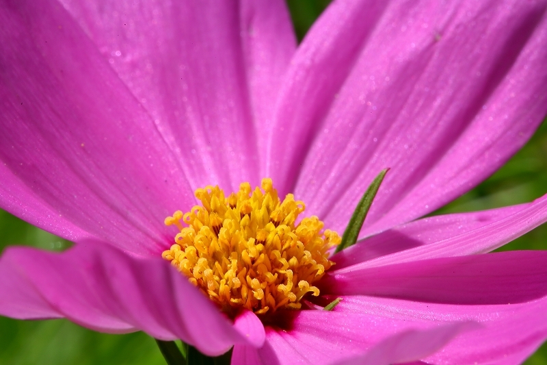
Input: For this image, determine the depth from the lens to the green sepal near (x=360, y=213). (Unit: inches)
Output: Its depth is about 3.1 in.
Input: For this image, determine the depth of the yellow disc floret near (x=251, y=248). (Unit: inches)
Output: Its depth is about 3.2 in.
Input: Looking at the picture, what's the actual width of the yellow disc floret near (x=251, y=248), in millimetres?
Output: 14 mm
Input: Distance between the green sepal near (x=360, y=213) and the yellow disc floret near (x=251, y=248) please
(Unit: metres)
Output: 0.009 m or so.
